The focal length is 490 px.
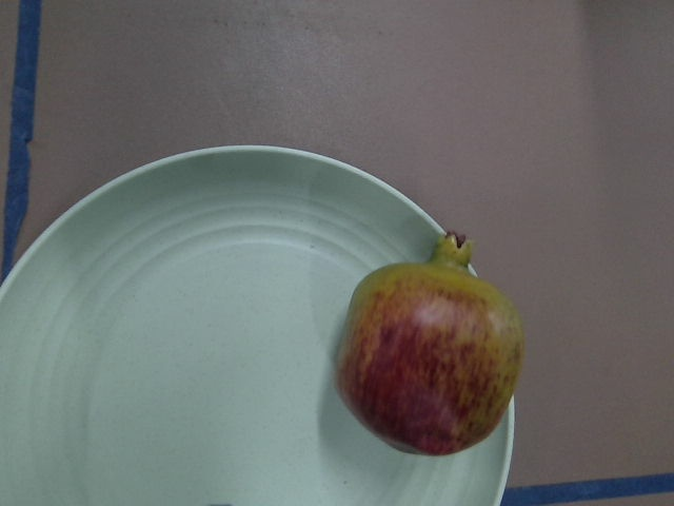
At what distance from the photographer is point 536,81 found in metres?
0.271

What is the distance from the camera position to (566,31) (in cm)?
27.8

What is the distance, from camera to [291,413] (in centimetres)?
22.6

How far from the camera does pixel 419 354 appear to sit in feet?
0.560

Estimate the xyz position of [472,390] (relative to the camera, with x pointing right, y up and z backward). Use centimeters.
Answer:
(4.7, -4.8, -17.0)

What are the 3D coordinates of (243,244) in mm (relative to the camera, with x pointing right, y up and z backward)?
(-44, 3, -229)

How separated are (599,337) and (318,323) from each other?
15.3cm

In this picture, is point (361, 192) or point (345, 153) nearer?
point (361, 192)

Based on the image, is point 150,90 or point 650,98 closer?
point 150,90

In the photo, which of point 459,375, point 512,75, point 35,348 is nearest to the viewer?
point 459,375

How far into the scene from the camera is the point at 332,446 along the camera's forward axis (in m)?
0.227

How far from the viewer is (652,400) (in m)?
0.262

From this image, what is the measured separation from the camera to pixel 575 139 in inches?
10.66

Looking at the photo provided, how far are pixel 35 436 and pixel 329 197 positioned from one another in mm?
161

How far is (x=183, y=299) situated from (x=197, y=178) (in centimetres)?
5.6

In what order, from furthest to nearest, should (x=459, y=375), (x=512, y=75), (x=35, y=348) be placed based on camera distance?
1. (x=512, y=75)
2. (x=35, y=348)
3. (x=459, y=375)

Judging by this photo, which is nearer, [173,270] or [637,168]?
[173,270]

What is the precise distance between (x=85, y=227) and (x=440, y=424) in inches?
6.36

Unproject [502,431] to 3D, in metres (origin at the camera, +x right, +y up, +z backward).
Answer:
(0.074, -0.081, -0.219)

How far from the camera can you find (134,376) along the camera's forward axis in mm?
217

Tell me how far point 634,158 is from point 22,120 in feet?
1.048

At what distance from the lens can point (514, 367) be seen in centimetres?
17.8

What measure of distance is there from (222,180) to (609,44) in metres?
0.235
